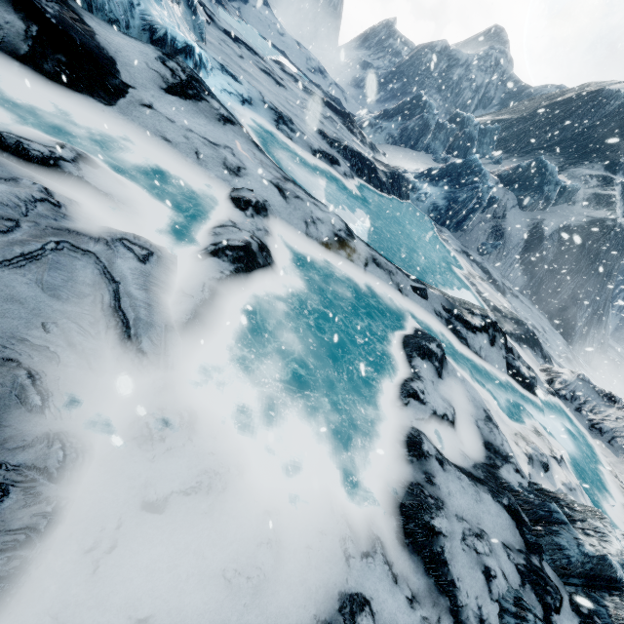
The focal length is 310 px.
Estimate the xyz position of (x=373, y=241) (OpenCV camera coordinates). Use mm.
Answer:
(2473, -2823, 12461)

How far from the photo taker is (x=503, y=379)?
10.6 m

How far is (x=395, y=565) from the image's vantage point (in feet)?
11.3

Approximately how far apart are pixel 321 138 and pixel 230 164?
1295cm

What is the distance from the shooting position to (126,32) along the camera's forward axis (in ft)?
28.6

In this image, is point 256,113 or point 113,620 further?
point 256,113

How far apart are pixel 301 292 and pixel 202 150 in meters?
3.88

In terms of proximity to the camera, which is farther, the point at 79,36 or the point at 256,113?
the point at 256,113

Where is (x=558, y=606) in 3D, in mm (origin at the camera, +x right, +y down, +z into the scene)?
(2967, 3554, 3760)

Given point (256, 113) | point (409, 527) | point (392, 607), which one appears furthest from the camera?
point (256, 113)

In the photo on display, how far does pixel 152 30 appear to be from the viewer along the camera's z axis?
916cm

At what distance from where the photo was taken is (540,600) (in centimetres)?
377

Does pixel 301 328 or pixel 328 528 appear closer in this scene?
pixel 328 528

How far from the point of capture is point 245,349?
14.7 feet

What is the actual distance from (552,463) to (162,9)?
59.5 ft

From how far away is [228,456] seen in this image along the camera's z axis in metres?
3.19

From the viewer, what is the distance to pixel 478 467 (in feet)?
18.6

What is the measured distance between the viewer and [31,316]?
2.75 metres

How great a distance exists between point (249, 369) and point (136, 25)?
11.0 meters

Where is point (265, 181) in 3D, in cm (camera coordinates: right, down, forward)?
(-116, -325, 779)

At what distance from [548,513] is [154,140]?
9.53 metres

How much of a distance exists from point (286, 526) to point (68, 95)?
7.50 m

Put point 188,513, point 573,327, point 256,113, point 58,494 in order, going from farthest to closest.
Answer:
point 573,327
point 256,113
point 188,513
point 58,494
